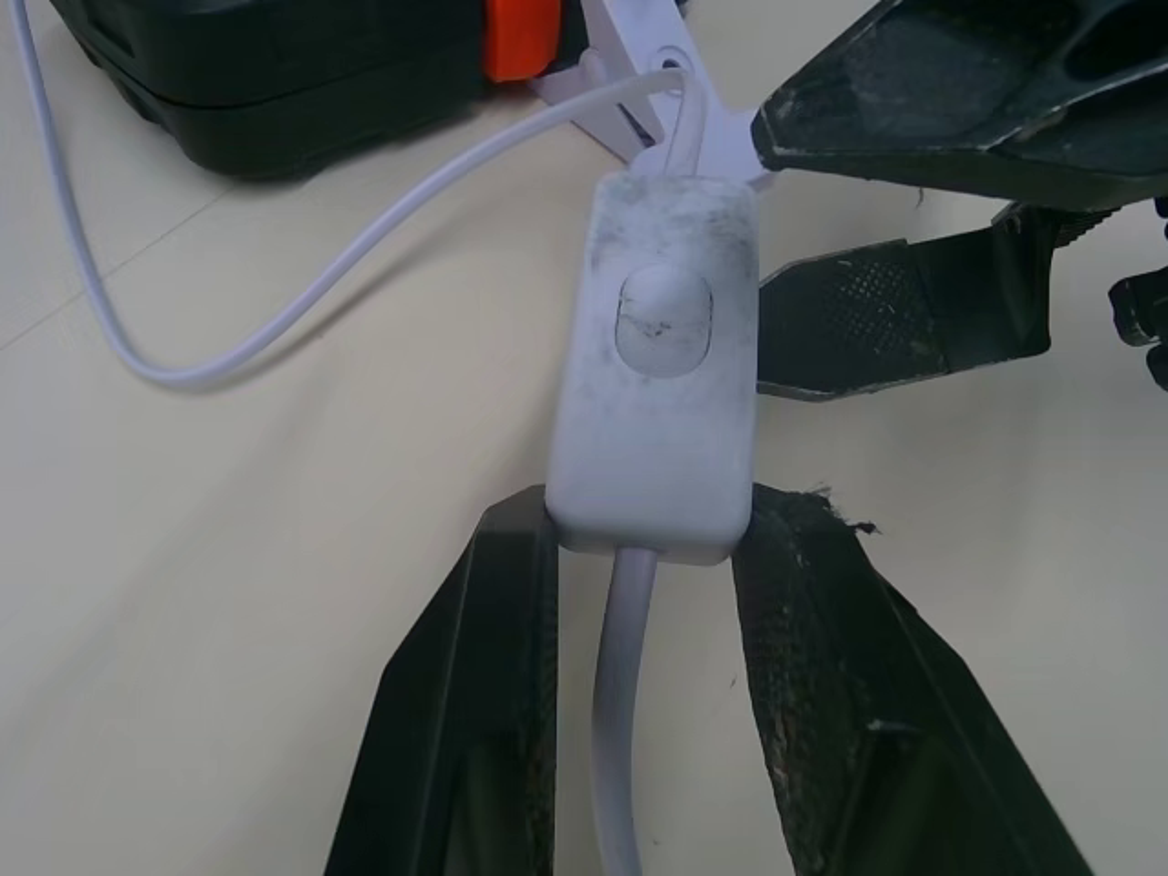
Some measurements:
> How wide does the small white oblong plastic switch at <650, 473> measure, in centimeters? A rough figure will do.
2
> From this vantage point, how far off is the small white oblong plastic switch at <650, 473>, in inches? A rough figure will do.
3
